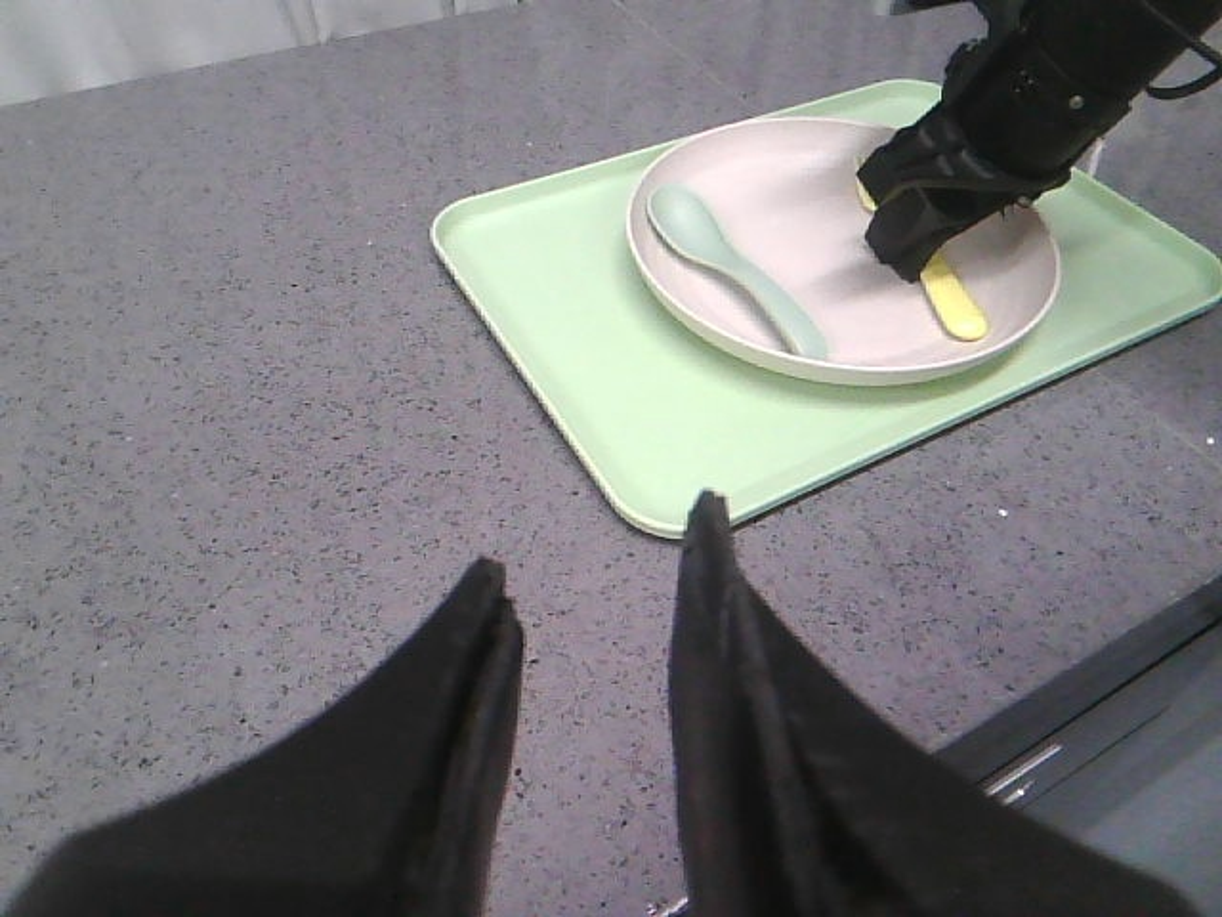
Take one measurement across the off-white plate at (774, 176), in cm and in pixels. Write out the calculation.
Real span ≈ 22.1 cm
Opposite edges: (629, 222), (1058, 283)
Apparent span = √((1058 - 629)² + (283 - 222)²) = 433 px
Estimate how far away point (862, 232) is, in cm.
53.7
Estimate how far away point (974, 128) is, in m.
0.42
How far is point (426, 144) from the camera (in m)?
0.61
